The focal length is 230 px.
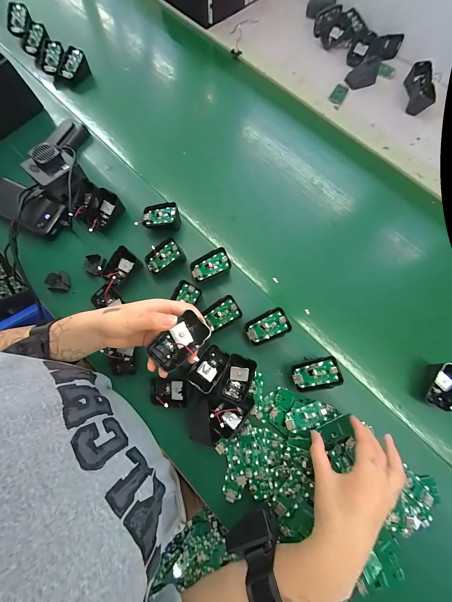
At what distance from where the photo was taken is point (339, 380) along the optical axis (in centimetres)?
33.7

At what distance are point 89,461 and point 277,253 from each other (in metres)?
1.217

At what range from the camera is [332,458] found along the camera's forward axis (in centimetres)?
33.2

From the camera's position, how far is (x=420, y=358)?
17.89 inches

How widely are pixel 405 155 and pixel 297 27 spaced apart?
47.5 cm

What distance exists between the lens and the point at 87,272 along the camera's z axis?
41.3 cm

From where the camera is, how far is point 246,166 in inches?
44.14

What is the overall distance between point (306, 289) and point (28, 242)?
3.125 feet

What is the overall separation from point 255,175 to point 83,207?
970 mm

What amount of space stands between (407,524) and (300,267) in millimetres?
893

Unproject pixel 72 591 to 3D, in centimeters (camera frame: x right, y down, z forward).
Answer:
(-9.6, 18.3, 14.2)

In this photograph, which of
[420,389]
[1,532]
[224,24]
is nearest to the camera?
[1,532]

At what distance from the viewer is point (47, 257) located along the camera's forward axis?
425mm

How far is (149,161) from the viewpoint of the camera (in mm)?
1290

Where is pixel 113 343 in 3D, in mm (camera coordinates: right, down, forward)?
(-148, 56, 298)

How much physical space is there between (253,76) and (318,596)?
0.969 m

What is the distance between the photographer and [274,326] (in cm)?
36.3

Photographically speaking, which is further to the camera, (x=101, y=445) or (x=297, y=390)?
(x=297, y=390)

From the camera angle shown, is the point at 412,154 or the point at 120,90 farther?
the point at 120,90

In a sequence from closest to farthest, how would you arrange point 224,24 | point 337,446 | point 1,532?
point 1,532 → point 337,446 → point 224,24

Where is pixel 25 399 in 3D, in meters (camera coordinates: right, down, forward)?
(-0.173, 0.085, 0.195)

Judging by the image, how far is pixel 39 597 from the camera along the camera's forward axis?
130 millimetres

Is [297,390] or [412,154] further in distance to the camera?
[412,154]
